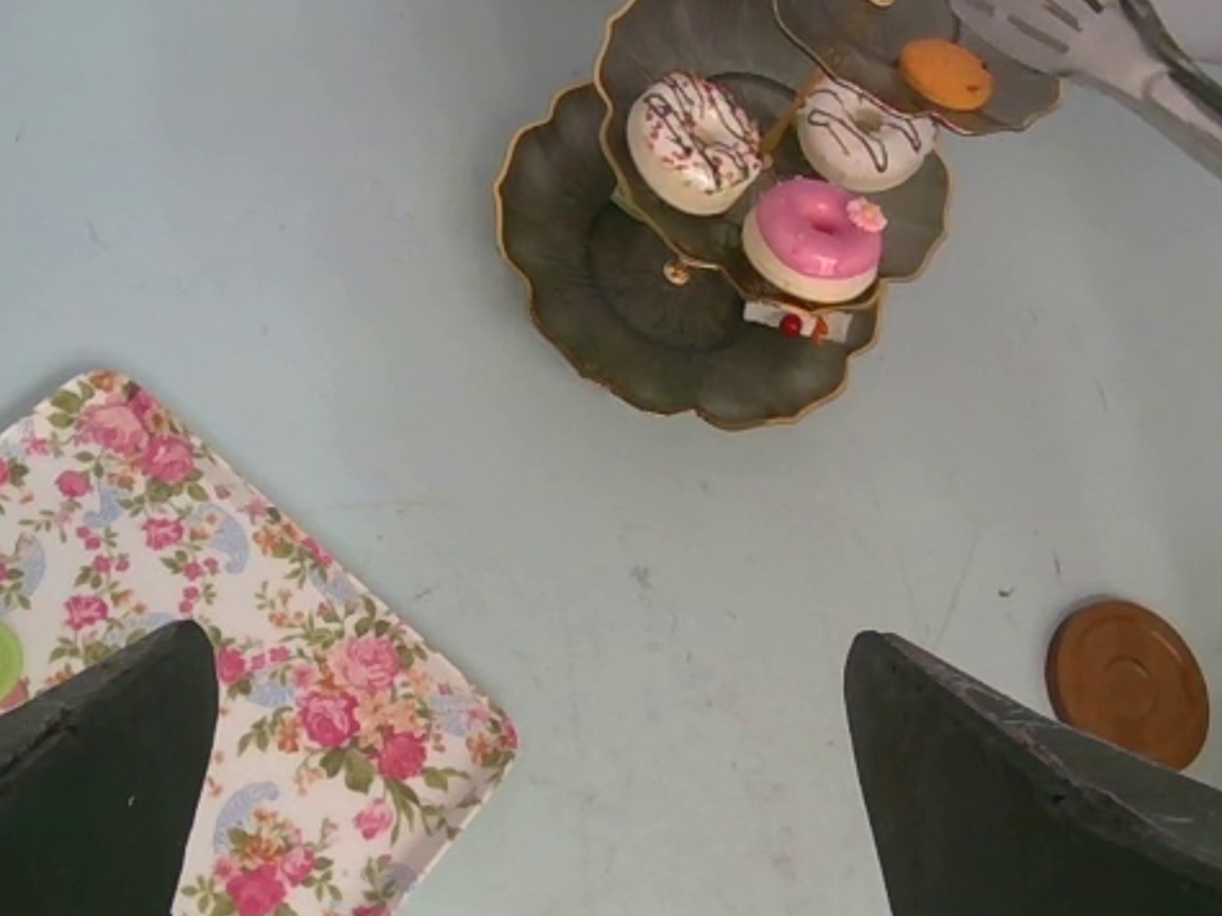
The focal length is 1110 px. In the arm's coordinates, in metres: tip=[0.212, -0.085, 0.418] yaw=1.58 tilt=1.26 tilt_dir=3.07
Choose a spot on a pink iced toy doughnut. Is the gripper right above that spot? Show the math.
Pink iced toy doughnut: at (814, 227)
Where the gripper would land: (317, 864)
Error right in the picture ~ 0.209 m
Error up in the picture ~ 0.288 m
Picture right, in the arm's axes = (cos(yaw), sin(yaw)) = (cos(1.58), sin(1.58)) = (-0.009, 1.000)
Picture up, in the arm's axes = (-sin(yaw), cos(yaw)) = (-1.000, -0.009)
Move = error right * picture right + error up * picture up = 0.209 * (-0.009, 1.000) + 0.288 * (-1.000, -0.009) = (-0.290, 0.206) m
Goal = tip + move = (0.212, -0.085) + (-0.290, 0.206) = (-0.078, 0.121) m
Distance to move = sqrt((-0.290)**2 + 0.206**2) = 0.356 m
Lined up (within 0.02 m)? 0.356 >= 0.02, so no
